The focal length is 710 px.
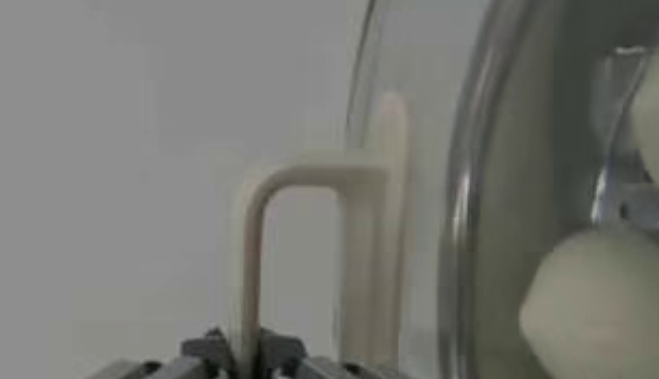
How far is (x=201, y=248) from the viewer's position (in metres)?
0.501

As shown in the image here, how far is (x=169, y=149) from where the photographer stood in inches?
19.30

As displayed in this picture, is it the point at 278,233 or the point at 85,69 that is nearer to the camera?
the point at 85,69

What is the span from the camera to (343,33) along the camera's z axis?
50.5cm

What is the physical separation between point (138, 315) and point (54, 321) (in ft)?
0.199

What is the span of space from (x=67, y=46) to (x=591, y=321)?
36.5 centimetres

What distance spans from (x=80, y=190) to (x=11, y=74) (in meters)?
0.095

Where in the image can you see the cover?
[446,93]

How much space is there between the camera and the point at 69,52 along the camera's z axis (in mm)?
472

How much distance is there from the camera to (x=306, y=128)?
506 mm

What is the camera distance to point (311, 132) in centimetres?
50.8

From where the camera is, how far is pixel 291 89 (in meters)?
0.502

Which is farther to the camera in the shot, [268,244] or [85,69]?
[268,244]

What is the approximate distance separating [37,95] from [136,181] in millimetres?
92

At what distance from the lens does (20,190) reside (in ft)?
1.555

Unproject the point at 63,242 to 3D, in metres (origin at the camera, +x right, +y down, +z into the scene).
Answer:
(-0.189, 0.038, 0.483)

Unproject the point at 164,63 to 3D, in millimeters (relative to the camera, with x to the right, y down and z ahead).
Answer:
(-116, -88, 484)
